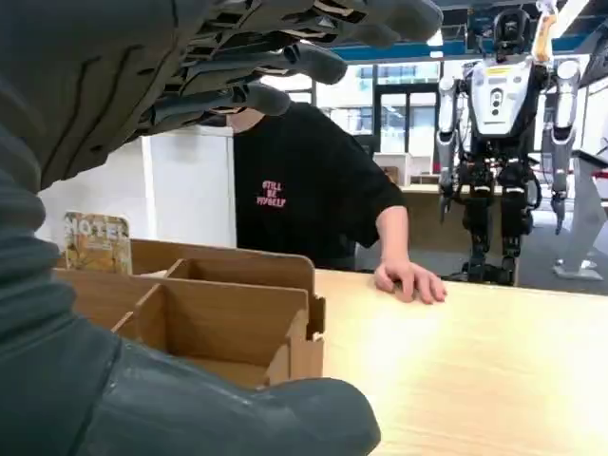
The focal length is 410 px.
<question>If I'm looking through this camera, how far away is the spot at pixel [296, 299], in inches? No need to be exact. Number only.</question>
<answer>10</answer>
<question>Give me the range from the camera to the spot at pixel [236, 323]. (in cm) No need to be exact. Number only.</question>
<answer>27</answer>
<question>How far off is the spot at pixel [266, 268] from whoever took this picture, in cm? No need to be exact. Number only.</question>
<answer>28</answer>
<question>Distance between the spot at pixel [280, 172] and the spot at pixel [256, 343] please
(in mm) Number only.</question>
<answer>744</answer>
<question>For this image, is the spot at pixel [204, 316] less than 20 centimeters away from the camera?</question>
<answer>no</answer>
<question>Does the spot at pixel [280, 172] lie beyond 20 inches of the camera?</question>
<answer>yes</answer>
